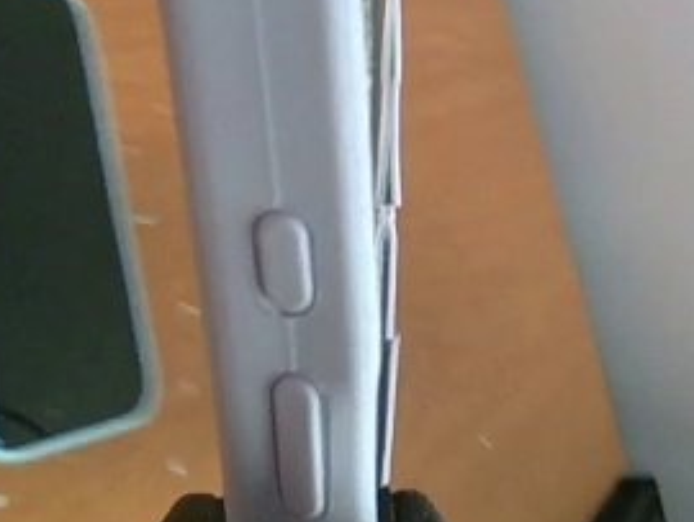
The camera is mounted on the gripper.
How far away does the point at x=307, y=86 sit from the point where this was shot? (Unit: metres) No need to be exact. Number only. 0.05
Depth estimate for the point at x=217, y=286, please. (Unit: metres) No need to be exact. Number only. 0.06
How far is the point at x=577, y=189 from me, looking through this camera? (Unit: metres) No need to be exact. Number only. 0.80
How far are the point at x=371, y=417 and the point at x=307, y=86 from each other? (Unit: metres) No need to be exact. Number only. 0.02
